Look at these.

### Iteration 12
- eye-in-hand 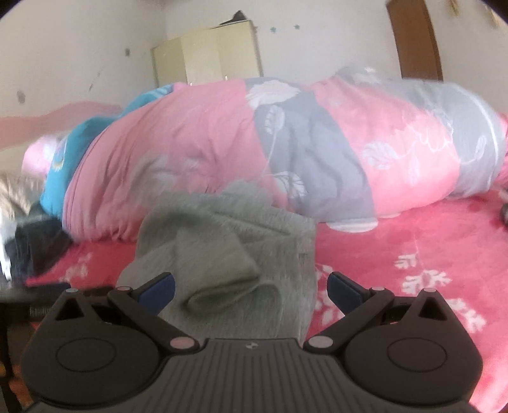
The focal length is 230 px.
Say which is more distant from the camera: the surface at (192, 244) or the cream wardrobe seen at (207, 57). The cream wardrobe seen at (207, 57)

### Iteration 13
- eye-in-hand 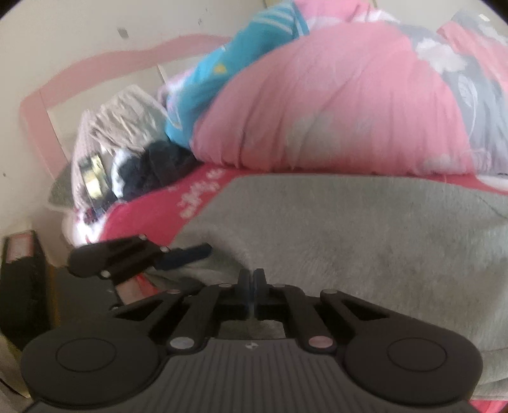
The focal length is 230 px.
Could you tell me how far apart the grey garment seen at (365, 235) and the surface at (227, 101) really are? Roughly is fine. 0.31 m

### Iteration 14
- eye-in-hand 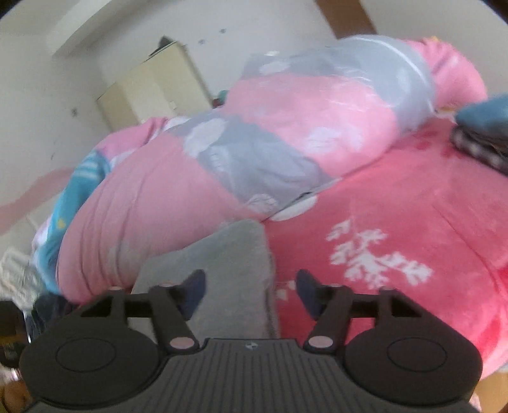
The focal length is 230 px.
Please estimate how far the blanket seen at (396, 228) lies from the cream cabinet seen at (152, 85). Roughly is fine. 2.44 m
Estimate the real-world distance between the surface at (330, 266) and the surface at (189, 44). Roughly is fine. 2.84 m
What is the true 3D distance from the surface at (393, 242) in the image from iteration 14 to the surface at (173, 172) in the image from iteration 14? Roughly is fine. 0.39 m
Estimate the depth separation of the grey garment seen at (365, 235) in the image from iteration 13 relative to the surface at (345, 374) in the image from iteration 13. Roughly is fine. 0.17 m
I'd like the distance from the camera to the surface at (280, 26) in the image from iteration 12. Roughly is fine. 2.01 m
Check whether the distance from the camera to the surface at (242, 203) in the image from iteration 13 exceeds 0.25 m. Yes
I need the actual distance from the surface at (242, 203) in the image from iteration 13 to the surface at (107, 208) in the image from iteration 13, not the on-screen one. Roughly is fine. 0.41 m
